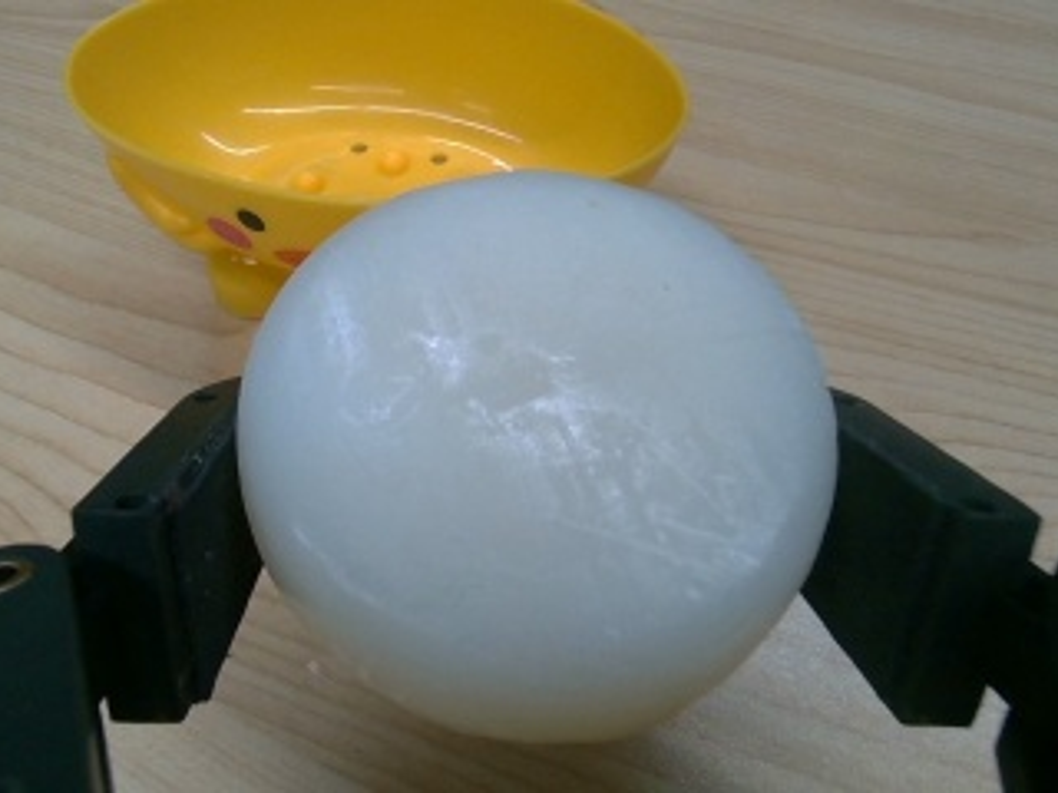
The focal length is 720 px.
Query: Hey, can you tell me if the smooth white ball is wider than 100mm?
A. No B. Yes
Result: A
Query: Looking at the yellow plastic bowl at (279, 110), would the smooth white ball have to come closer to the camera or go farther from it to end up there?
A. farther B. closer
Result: A
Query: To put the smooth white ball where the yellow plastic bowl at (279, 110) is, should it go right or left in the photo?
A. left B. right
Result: A
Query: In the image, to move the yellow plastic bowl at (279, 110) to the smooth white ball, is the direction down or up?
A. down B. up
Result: A
